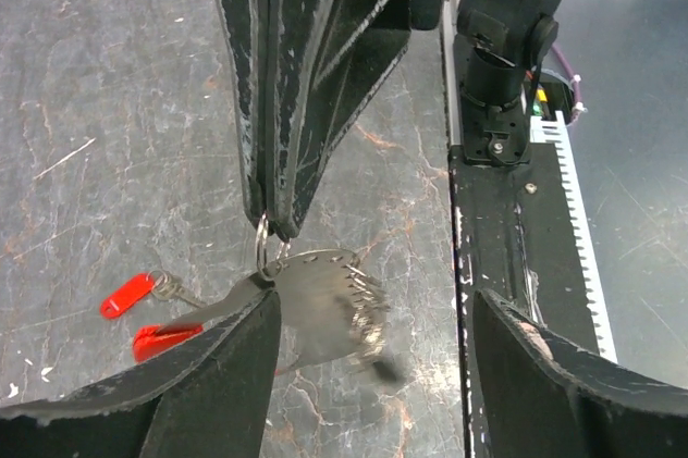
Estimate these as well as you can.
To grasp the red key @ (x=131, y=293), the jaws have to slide left.
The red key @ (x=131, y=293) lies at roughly 0.40m from the camera.
